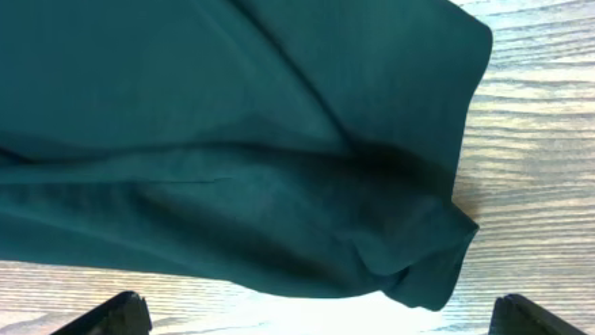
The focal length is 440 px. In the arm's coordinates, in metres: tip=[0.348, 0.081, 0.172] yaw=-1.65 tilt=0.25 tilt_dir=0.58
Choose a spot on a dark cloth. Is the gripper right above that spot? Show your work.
Dark cloth: pixel (185, 80)
Spot straight below the gripper: (366, 147)
Offset right in the picture ≈ -0.115 m
Offset up in the picture ≈ 0.038 m
Picture right, in the arm's axes = (cos(yaw), sin(yaw)) = (cos(-1.65), sin(-1.65)) = (-0.079, -0.997)
Picture up, in the arm's axes = (-sin(yaw), cos(yaw)) = (0.997, -0.079)
Move = offset right · picture right + offset up · picture up = -0.115 · (-0.079, -0.997) + 0.038 · (0.997, -0.079) = (0.047, 0.112) m
New position = tip + move = (0.348, 0.081) + (0.047, 0.112) = (0.395, 0.193) m
Length of the move = √(0.047² + 0.112²) = 0.121 m
Lined up (within 0.02 m)? 0.121 ≥ 0.02, so no
